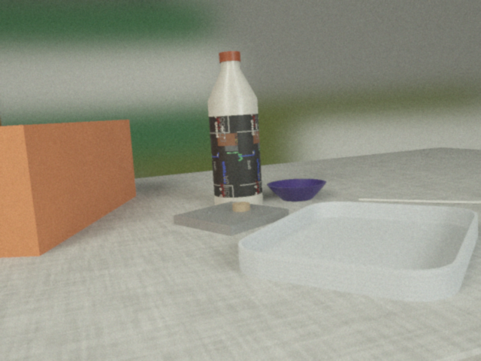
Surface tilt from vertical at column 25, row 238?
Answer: 0 degrees
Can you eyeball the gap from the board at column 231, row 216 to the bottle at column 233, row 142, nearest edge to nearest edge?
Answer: 0.004 m
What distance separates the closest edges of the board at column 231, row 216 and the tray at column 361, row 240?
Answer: 0.037 m
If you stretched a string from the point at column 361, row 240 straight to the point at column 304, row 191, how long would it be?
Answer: 0.205 m
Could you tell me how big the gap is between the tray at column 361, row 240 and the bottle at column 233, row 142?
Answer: 0.127 m
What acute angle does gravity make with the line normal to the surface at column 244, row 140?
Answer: 90 degrees
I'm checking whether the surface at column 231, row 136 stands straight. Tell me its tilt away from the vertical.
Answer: 0 degrees
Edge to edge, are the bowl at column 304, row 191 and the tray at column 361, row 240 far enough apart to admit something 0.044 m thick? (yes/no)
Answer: Yes
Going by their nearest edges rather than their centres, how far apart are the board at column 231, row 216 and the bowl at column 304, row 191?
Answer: 0.058 m
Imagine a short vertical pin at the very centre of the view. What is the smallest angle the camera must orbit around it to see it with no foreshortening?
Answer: 8 degrees
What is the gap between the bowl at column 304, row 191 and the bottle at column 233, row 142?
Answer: 0.008 m
